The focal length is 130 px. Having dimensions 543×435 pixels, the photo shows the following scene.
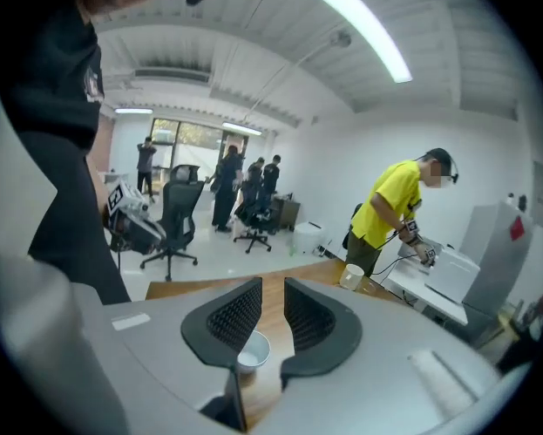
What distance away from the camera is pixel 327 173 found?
241.8 cm

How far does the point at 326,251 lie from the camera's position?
7.631ft

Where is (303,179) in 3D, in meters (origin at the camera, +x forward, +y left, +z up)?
(3.034, -0.774, 0.920)

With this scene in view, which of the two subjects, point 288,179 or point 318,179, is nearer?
point 318,179

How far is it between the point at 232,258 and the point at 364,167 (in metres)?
2.431

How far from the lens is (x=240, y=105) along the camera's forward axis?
96.75 inches

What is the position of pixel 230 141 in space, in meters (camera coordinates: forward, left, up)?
(4.355, 1.526, 2.800)

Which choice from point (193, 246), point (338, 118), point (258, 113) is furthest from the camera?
point (258, 113)

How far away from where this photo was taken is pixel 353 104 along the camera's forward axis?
64.01 inches

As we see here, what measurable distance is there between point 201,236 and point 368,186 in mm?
2805

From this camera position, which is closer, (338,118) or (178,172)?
(178,172)

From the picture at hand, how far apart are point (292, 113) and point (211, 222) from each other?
3.324 meters

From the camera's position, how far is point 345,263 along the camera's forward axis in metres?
0.765

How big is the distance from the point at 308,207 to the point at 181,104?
180.42 inches

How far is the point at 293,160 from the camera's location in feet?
11.250

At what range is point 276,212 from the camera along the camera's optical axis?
7.548 feet

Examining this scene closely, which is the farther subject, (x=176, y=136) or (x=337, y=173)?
(x=176, y=136)

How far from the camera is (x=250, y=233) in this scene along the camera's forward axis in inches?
95.42

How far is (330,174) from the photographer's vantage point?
2.344m

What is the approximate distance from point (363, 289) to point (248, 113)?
3882mm

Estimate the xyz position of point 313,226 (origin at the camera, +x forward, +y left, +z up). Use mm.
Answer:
(2327, -759, -161)

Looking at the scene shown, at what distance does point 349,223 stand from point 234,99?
3.532 meters

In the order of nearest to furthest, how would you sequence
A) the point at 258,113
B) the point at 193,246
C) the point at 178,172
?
the point at 178,172
the point at 193,246
the point at 258,113
